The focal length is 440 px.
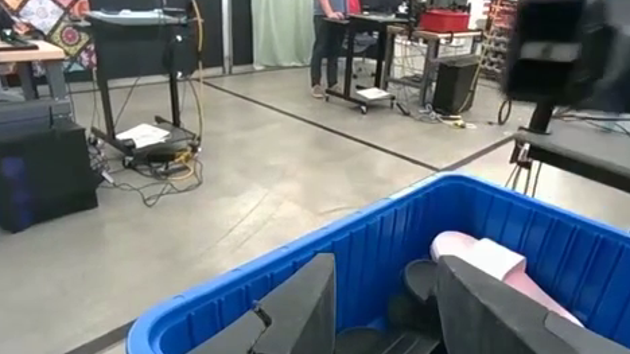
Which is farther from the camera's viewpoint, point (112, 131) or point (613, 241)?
point (112, 131)

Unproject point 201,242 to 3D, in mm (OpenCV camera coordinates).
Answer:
(-609, 359, 2398)

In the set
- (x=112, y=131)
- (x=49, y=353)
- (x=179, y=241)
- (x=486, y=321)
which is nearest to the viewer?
(x=486, y=321)

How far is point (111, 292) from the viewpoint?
2.033 m

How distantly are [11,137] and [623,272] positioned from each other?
2651 millimetres

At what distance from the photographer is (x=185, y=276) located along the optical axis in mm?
2135

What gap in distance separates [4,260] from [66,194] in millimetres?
479

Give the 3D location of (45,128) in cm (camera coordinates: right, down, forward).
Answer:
(-143.9, -25.7, 245.2)

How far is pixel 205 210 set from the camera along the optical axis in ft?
8.853

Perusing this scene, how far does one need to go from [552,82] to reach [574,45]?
0.022 meters

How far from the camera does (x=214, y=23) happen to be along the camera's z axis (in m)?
5.317

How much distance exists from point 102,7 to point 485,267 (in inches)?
121.90

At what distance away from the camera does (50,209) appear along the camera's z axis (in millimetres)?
2541

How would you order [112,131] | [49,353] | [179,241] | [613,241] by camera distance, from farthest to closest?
1. [112,131]
2. [179,241]
3. [49,353]
4. [613,241]

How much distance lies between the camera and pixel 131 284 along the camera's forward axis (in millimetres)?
2082

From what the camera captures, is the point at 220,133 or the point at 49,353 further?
the point at 220,133

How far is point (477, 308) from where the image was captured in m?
0.077

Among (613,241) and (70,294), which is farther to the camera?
(70,294)

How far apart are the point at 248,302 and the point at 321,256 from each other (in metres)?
0.370

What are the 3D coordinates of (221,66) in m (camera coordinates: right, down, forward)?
(-1.146, -1.366, 5.588)

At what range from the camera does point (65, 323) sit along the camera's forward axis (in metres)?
1.848

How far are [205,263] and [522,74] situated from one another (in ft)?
7.090

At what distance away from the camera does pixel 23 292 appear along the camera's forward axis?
2021 millimetres
